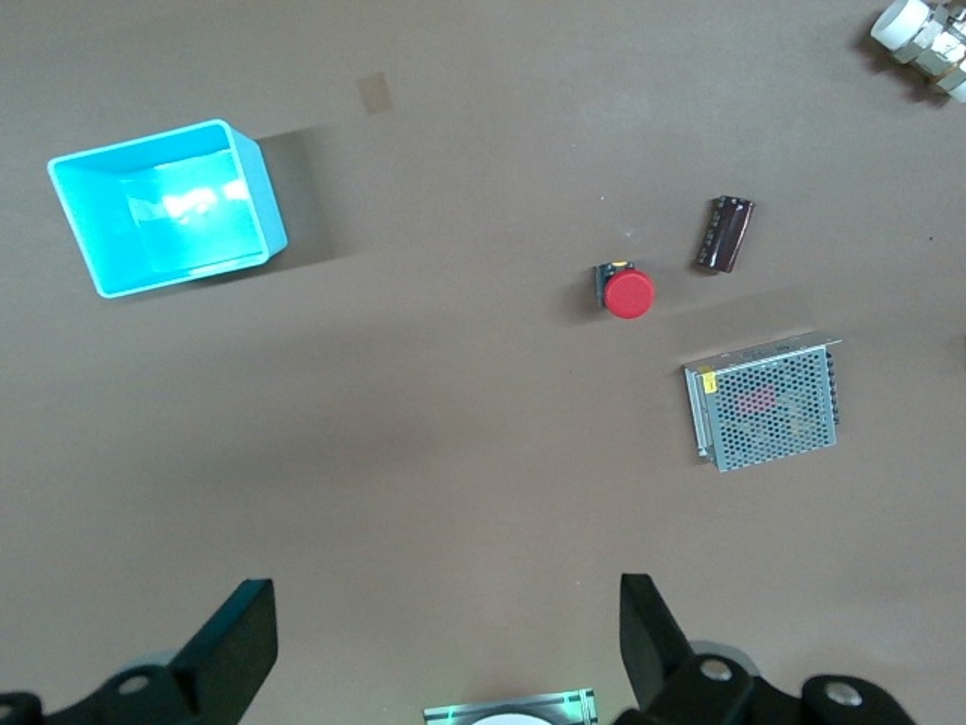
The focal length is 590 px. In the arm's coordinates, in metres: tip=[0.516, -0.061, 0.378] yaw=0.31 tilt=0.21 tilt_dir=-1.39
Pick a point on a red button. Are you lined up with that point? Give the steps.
Red button: pixel (628, 290)
Going straight down, the gripper lands at: (486, 313)
Error right in the image ≈ 0.113 m
Error up in the image ≈ 0.031 m
Image right, in the arm's axes = (cos(yaw), sin(yaw)) = (cos(0.31), sin(0.31)) = (0.952, 0.305)
Image up, in the arm's axes = (-sin(yaw), cos(yaw)) = (-0.305, 0.952)
Move = error right × image right + error up × image up = 0.113 × (0.952, 0.305) + 0.031 × (-0.305, 0.952) = (0.098, 0.064) m
Target = tip + move = (0.516, -0.061) + (0.098, 0.064) = (0.614, 0.003) m
Length of the move = √(0.098² + 0.064²) = 0.117 m
Lined up (within 0.02 m)? 0.117 ≥ 0.02, so no
